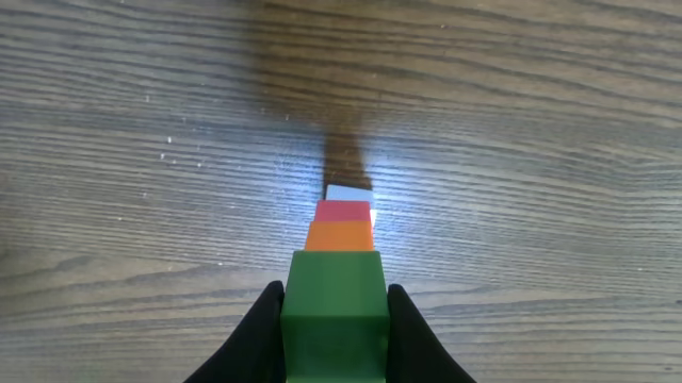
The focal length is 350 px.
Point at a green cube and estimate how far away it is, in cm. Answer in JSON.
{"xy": [335, 310], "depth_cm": 7.8}
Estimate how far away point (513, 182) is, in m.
0.194
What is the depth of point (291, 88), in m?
0.176
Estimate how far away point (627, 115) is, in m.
0.179
